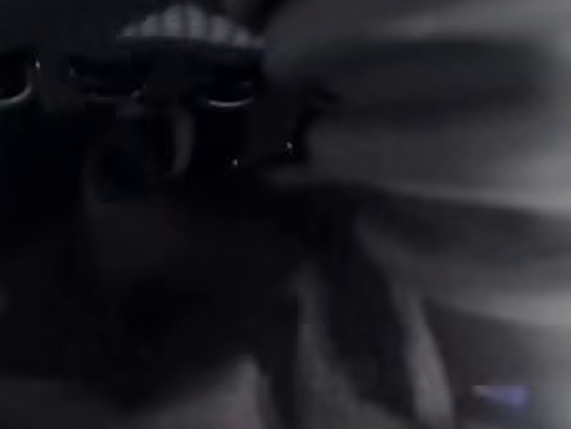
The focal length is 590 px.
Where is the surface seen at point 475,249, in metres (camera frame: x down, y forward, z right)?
(0.004, 0.058, 0.017)

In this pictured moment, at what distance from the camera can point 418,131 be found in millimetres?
62

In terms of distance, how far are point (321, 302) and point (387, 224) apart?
0.03m

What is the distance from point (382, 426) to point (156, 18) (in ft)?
0.24

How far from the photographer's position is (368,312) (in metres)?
0.09

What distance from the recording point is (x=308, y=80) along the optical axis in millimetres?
73

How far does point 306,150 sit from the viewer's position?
80mm

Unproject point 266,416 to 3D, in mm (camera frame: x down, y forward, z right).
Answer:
(32, 92, -3)

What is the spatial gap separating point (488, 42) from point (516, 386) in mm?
35

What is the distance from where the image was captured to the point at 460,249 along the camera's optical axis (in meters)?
0.06

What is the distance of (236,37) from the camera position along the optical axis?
0.10 meters

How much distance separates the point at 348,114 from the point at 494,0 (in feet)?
0.07

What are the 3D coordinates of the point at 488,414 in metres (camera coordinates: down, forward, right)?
(0.023, 0.070, 0.023)

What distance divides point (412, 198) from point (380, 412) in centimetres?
4.1

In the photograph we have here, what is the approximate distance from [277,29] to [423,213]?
27 mm

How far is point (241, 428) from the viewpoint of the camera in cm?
9.2

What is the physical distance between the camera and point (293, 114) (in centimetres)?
8.5

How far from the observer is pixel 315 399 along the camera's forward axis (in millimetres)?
91
